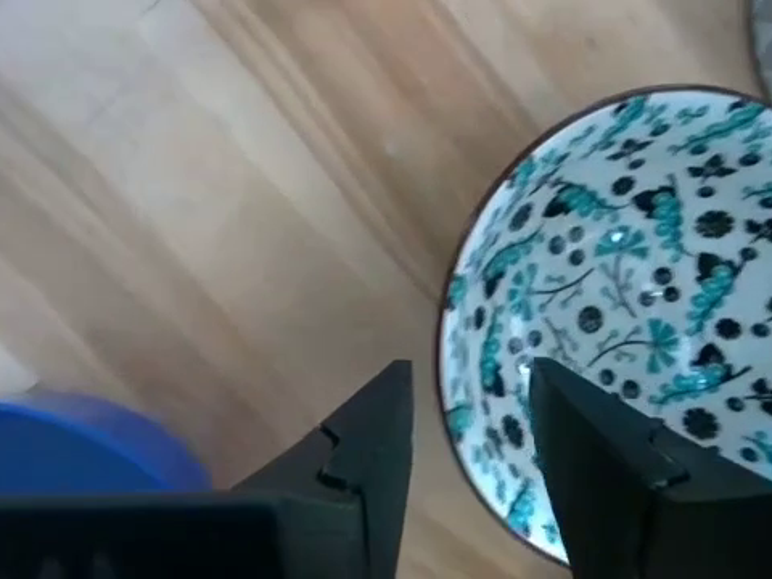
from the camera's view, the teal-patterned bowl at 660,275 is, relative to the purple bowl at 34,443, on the right.
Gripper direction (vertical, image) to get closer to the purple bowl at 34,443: down.
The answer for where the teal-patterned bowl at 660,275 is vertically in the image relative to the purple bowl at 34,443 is up.
